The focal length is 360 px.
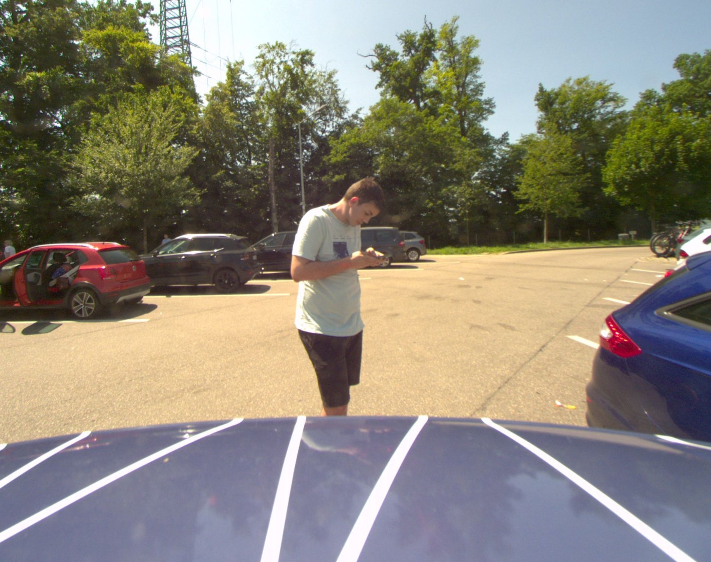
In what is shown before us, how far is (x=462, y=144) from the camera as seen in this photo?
31114 mm

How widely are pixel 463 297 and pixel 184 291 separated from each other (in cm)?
774

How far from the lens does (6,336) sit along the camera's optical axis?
5677 mm

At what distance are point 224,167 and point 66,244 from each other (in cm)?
1085

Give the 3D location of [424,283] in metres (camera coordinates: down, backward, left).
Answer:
(0.03, -11.58, -2.01)

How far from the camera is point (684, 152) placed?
26.0 meters

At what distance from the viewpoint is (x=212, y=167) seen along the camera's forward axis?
2177 cm

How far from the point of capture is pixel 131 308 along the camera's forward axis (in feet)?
25.0

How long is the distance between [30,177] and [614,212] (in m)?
53.0

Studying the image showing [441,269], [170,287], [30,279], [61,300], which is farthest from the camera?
[441,269]

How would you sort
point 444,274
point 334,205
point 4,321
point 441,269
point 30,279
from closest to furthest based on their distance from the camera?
1. point 30,279
2. point 4,321
3. point 444,274
4. point 441,269
5. point 334,205

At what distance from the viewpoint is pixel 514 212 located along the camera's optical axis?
119ft

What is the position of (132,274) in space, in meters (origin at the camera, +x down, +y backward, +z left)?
(-0.11, -6.95, 4.68)

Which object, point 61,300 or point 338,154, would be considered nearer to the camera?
point 61,300

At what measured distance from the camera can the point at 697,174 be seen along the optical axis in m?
27.3

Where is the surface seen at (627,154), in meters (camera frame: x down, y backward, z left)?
(-9.00, -27.44, -18.72)

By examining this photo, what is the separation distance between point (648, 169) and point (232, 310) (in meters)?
30.4

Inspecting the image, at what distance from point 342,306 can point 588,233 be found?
4671 centimetres

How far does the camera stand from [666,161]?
86.0 feet

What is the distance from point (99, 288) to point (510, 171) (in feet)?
128

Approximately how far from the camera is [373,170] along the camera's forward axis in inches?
1238

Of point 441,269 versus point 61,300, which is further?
point 441,269
